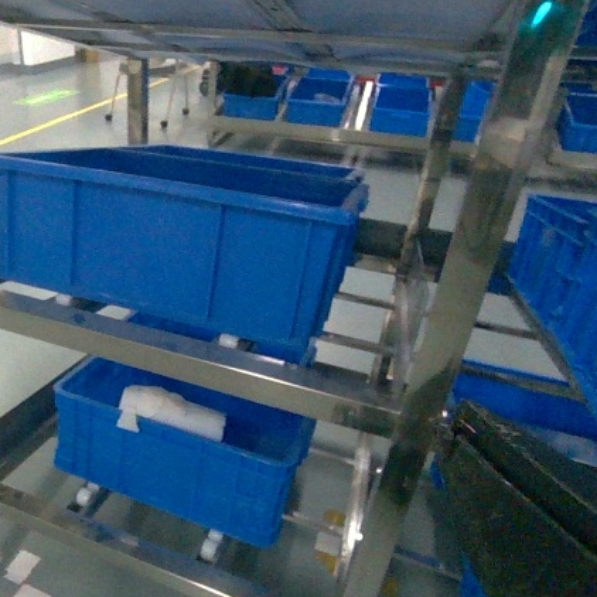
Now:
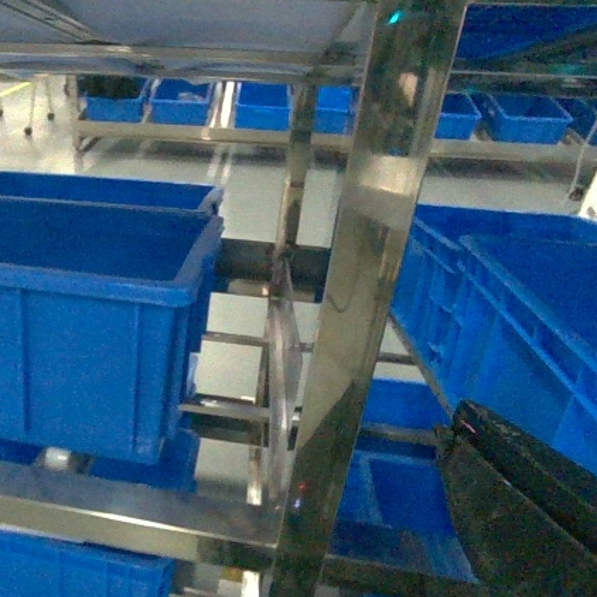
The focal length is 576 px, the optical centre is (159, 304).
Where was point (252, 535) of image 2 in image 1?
[380, 403]
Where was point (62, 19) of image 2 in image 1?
[283, 9]
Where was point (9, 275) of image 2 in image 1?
[216, 193]
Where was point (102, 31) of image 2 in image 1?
[305, 20]
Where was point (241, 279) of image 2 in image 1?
[370, 256]
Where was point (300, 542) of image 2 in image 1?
[419, 408]
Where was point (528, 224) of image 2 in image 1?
out of view
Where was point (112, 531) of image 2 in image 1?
[270, 391]
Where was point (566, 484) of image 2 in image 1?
on the gripper
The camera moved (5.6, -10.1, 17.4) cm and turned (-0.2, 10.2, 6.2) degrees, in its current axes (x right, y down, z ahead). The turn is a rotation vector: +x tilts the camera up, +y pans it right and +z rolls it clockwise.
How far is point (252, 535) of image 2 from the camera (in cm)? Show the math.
In image 1: (380, 403)
Lens distortion: small
Without the rotation = (380, 403) rotated by (0.2, -10.2, -6.2) degrees = (277, 378)
Disparity in y = 378 - 535 = -157 px
Pixels from centre = 378 - 304 = 74 px
Depth = (focal length * move down - pixels from centre * move ahead) / disparity = (576 * (-10.1) - 74 * 17.4) / (-157) = (-5817.6 - 1287.6) / (-157) = -7105.2 / (-157) = 45.3 cm
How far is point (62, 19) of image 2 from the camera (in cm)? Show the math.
In image 1: (283, 9)
Lens distortion: small
Without the rotation = (283, 9) rotated by (0.2, -10.2, -6.2) degrees = (147, 6)
Disparity in x = 147 - 62 = 85 px
Pixels from centre = 147 - 159 = -12 px
Depth = (focal length * move right - pixels from centre * move ahead) / disparity = (576 * 5.6 - (-12) * 17.4) / 85 = (3225.6 - (-208.8)) / 85 = 3434.4 / 85 = 40.4 cm
